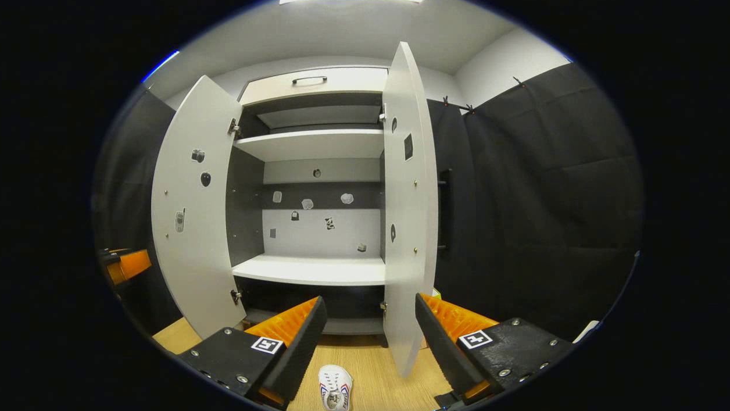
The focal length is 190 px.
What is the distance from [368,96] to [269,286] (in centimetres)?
100.7

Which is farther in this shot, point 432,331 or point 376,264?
point 376,264

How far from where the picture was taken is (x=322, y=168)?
2.656 ft

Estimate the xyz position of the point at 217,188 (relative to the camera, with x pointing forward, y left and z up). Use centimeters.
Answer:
(42.2, 44.2, 6.1)

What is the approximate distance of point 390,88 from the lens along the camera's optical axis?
39.7cm

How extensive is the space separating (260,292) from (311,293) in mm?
236

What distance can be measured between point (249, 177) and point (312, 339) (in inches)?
29.16

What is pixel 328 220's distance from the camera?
798mm

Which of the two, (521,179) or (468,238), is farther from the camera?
(468,238)

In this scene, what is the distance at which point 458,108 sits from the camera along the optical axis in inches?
43.30

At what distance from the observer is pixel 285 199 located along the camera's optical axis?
78.1 cm

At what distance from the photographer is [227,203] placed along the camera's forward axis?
485 millimetres

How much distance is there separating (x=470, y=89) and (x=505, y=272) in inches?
64.04

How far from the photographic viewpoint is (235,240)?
523mm

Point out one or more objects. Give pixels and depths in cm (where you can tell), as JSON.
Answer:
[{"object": "white shoe", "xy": [335, 389]}, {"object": "wooden floor", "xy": [387, 368]}, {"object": "shoe cabinet", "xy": [318, 269], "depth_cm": 56.8}]

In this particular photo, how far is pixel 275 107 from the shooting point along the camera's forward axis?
56.6cm

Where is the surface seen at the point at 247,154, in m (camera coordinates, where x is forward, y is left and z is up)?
(0.604, 0.470, 0.233)

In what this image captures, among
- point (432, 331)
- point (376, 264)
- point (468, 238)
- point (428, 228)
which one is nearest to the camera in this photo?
point (432, 331)
